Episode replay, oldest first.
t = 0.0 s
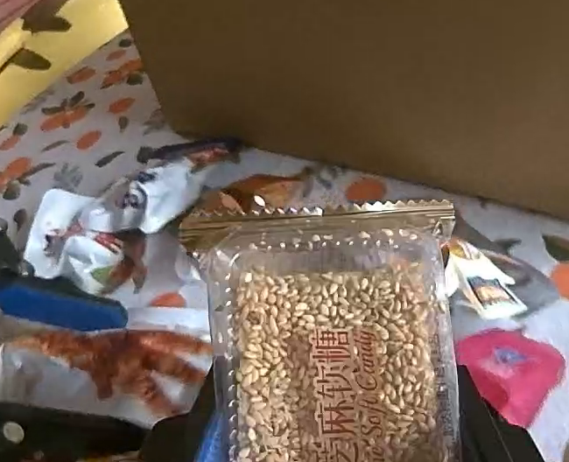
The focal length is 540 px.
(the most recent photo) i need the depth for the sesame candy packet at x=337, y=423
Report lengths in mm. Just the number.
95
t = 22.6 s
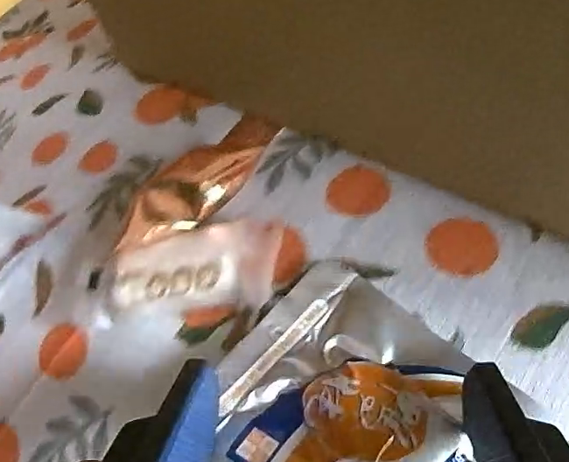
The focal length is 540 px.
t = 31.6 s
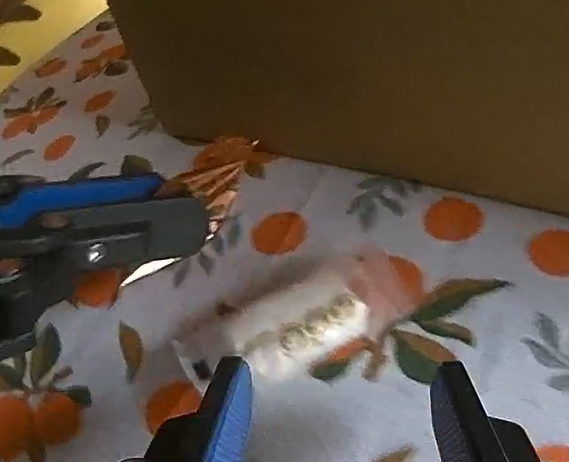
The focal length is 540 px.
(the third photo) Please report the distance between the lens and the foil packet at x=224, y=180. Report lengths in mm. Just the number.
170
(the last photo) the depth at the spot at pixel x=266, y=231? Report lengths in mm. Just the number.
196
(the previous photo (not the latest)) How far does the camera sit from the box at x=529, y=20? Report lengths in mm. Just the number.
92
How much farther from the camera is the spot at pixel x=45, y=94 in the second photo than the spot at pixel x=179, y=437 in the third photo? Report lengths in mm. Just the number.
172
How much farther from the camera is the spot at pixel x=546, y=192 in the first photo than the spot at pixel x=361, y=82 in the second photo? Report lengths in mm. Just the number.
68
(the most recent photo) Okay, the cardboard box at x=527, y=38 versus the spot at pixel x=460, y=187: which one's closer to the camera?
cardboard box at x=527, y=38
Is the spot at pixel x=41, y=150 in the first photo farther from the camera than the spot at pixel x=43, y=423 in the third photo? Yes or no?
yes
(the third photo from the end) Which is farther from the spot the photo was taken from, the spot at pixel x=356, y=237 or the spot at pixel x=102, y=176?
spot at pixel x=102, y=176
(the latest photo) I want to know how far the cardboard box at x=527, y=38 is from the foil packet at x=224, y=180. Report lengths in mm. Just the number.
100
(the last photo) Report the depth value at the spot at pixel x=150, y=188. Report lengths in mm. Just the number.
174
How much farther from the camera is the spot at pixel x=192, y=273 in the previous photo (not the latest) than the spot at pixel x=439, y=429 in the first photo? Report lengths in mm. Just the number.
59
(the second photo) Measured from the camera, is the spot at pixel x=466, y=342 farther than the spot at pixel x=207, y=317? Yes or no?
no
